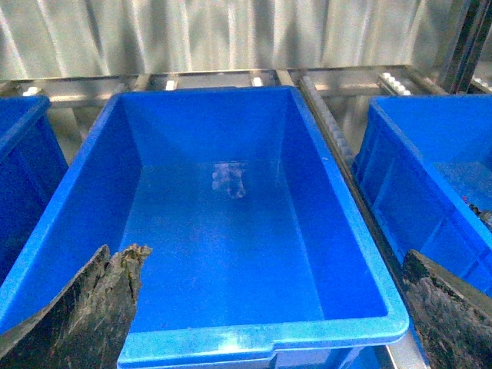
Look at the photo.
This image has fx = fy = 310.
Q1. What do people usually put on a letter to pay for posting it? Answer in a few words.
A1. A postage stamp

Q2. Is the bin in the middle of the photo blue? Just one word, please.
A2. Yes

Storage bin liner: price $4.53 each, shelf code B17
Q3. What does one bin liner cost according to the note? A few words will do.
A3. $4.53 each

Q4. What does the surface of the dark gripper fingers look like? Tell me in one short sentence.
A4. The dark fingers have a rough, finely ridged texture.

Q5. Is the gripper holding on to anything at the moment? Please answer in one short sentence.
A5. No, the gripper isn't holding anything.

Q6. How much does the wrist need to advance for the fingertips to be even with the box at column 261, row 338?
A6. Around 6.9 centimetres

